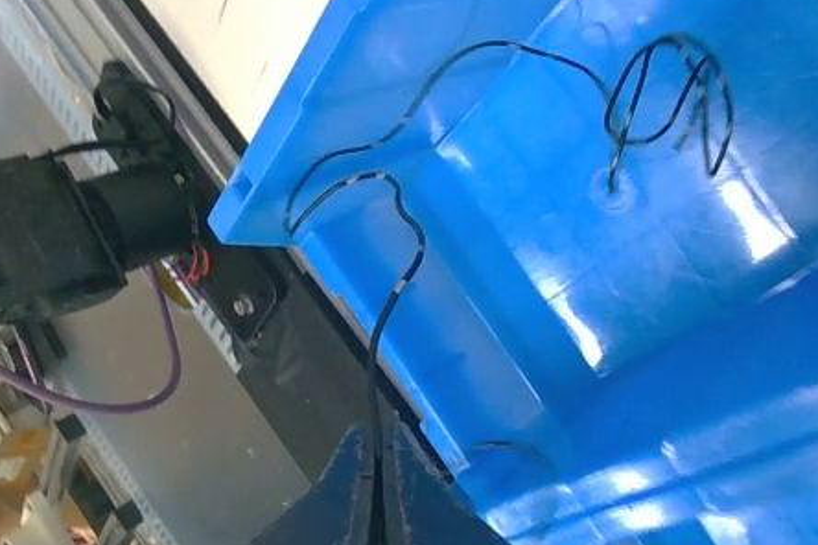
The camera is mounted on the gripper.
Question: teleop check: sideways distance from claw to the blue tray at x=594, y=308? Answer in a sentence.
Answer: The TCP must translate sideways to align with the blue tray at x=594, y=308, by 8.8 centimeters to the right.

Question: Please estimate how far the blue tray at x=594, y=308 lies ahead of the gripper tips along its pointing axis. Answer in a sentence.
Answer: For the fingertips to be even with the blue tray at x=594, y=308, the arm must advance 12.1 centimeters.

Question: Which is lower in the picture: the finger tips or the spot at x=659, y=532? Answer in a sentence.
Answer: In the picture, the spot at x=659, y=532 appears lower than the finger tips.

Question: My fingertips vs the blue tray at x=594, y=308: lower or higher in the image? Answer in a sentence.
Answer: In the image, the fingertips appear lower than the blue tray at x=594, y=308.

